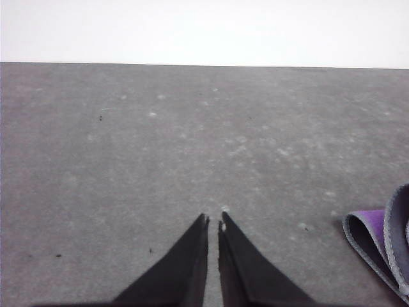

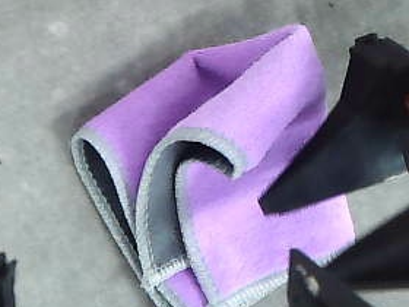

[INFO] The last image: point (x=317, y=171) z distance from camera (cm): 27.5
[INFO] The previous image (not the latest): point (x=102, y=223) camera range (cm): 27.2
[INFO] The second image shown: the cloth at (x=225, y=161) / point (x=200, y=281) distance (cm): 7.2
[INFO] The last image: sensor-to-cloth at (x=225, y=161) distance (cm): 28.4
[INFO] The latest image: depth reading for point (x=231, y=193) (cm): 34.3
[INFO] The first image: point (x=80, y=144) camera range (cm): 37.9
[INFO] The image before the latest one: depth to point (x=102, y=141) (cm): 38.9
